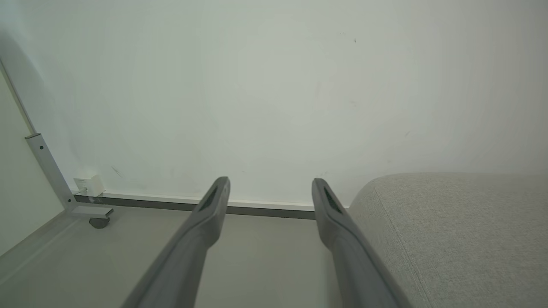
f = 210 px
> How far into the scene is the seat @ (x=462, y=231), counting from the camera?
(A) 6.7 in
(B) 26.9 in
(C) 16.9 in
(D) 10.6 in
(D)
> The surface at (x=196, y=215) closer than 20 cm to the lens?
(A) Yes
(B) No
(A)
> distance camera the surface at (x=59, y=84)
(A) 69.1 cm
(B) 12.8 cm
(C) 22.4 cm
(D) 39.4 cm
(A)
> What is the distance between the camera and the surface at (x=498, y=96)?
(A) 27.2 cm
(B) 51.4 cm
(B)
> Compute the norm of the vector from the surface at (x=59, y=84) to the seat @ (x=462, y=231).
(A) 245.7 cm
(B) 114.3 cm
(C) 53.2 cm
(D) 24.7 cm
(B)
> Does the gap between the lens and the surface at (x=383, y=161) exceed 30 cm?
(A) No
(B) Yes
(B)
